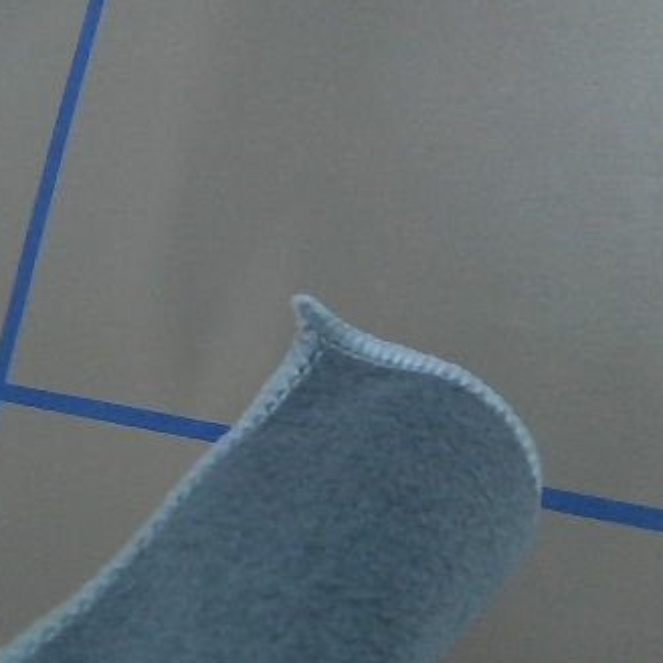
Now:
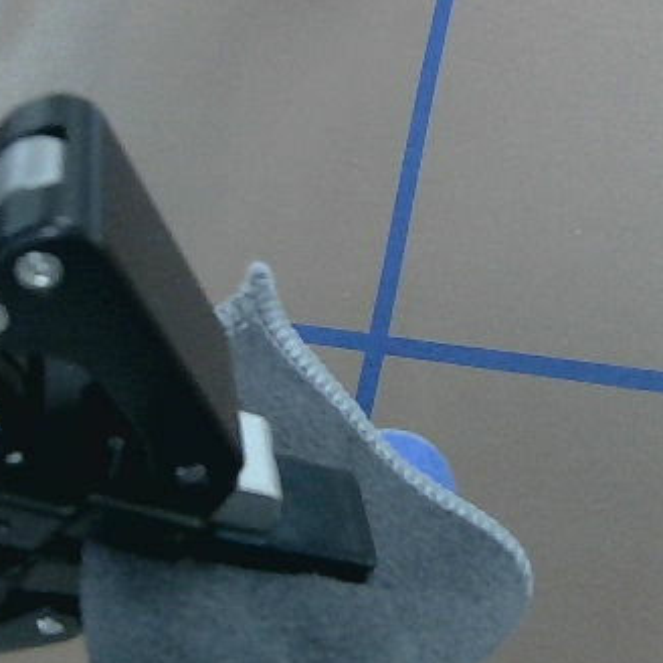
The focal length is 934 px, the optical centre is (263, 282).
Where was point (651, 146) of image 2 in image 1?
[248, 204]
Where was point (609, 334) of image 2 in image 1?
[192, 386]
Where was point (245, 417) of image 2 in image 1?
out of view
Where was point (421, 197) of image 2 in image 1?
[46, 242]
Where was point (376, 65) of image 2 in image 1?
[19, 103]
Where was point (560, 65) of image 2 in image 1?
[180, 116]
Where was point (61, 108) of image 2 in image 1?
moved
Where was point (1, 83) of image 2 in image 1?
out of view
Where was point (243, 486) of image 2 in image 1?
out of view
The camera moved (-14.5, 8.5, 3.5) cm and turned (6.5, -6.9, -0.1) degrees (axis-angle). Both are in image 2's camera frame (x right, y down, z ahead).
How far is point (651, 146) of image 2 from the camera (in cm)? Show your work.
In image 1: (248, 204)
Lens distortion: small
With the camera's turn undone = (248, 204) rotated by (-6.5, 6.9, 0.1) degrees = (361, 310)
Disparity in x = 361 - 651 = -290 px
Pixels from centre = 361 - 263 = 98 px
Depth = (focal length * move right - pixels from centre * move ahead) / disparity = (934 * (-14.5) - 98 * 3.5) / (-290) = (-13543 - 343) / (-290) = -13886 / (-290) = 47.9 cm
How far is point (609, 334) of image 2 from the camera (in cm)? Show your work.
In image 1: (192, 386)
Lens distortion: small
With the camera's turn undone = (192, 386) rotated by (-6.5, 6.9, 0.1) degrees = (304, 495)
Disparity in x = 304 - 609 = -305 px
Pixels from centre = 304 - 263 = 41 px
Depth = (focal length * move right - pixels from centre * move ahead) / disparity = (934 * (-14.5) - 41 * 3.5) / (-305) = (-13543 - 143.5) / (-305) = -13686.5 / (-305) = 44.9 cm
